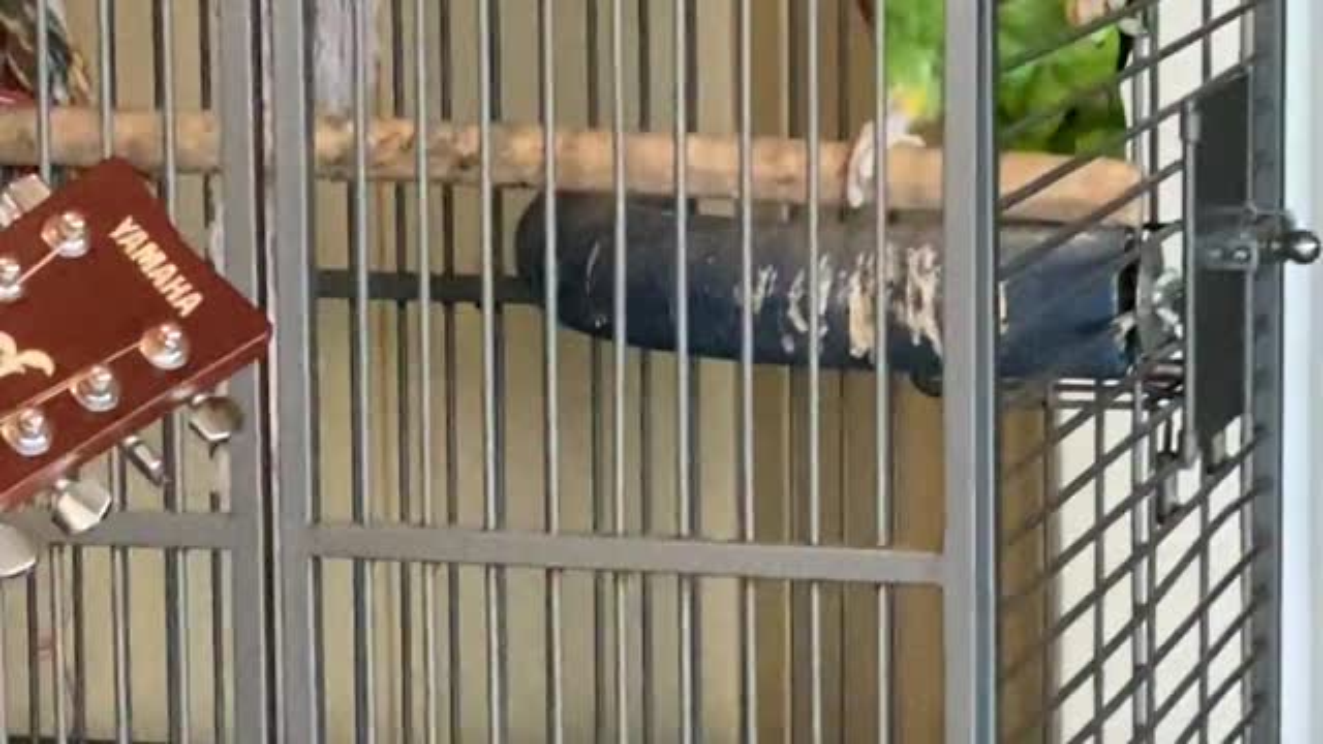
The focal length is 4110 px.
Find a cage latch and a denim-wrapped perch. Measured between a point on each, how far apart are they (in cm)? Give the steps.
Cage latch: at (1257, 242), depth ≈ 157.9 cm
Denim-wrapped perch: at (1032, 298), depth ≈ 143.4 cm
Gap across the image ≈ 10.3 cm
Depth gap = 157.9 − 143.4 = 14.5 cm
Distance = √(gap across the image² + depth gap²) = √(10.3² + 14.5²) = 17.8 cm
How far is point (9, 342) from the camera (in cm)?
130.4
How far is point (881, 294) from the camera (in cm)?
135.2
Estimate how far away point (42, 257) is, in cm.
131.3
